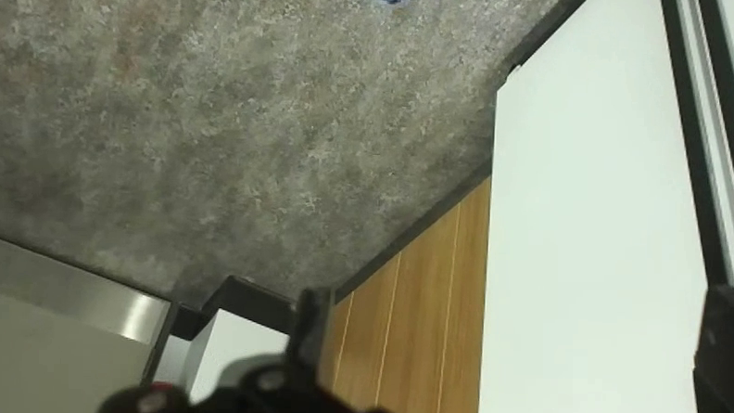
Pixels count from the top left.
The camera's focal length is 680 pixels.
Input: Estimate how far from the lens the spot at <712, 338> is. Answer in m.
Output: 0.15
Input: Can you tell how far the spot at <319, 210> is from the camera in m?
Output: 2.21
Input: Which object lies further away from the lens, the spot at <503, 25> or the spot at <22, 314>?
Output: spot at <22, 314>
